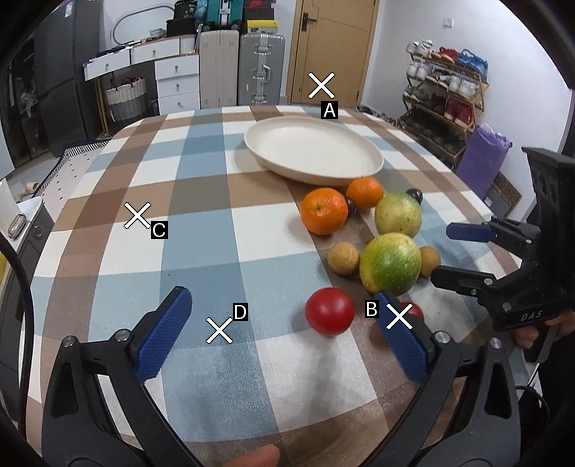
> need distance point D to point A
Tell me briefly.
The distance is about 282.2 centimeters.
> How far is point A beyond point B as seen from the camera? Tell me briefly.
Point A is farther by 218.9 centimeters.
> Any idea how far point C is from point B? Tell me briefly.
About 24.9 centimeters apart.
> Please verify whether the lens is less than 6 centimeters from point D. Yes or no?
no
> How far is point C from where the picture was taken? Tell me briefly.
20.6 centimeters or so.
